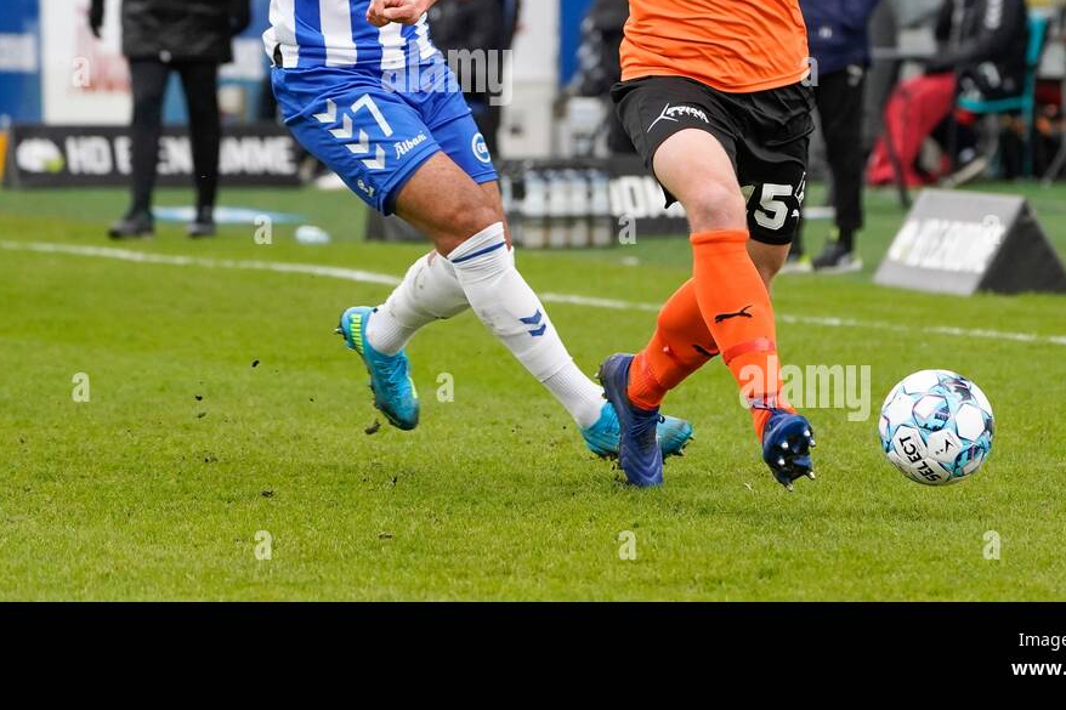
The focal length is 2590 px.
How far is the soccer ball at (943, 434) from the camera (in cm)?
650.0
